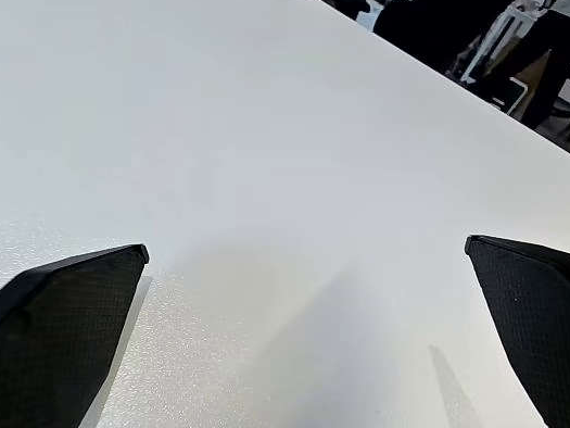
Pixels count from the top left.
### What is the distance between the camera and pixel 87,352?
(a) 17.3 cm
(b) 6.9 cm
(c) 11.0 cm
(b) 6.9 cm

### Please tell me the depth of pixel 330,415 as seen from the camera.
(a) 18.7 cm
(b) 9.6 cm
(b) 9.6 cm

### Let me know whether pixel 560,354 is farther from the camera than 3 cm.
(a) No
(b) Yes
(b) Yes

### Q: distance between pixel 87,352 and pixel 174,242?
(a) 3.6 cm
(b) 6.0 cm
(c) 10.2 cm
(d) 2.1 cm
(b) 6.0 cm

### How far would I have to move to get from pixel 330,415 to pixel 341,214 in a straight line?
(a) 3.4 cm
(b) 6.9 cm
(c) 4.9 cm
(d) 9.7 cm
(d) 9.7 cm

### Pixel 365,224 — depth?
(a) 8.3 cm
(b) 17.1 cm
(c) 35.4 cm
(b) 17.1 cm

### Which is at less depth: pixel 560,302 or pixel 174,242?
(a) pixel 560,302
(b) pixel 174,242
(a) pixel 560,302

